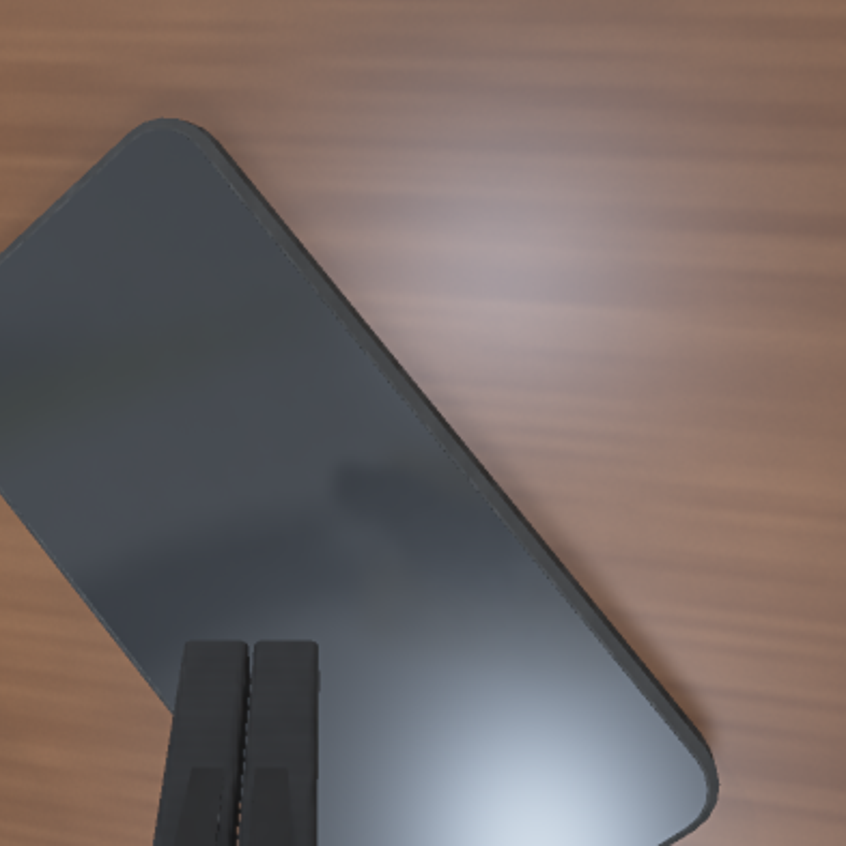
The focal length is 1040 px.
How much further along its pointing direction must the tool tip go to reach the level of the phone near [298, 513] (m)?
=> Roughly 0.042 metres.
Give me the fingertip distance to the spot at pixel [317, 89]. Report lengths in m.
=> Roughly 0.090 metres.
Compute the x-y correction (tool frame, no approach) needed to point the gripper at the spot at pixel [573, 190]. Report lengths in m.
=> 0.047 metres to the right / 0.034 metres up.
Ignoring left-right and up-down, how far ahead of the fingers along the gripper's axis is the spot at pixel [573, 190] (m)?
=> Roughly 0.063 metres.
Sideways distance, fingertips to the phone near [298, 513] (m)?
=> 0.004 metres to the right.
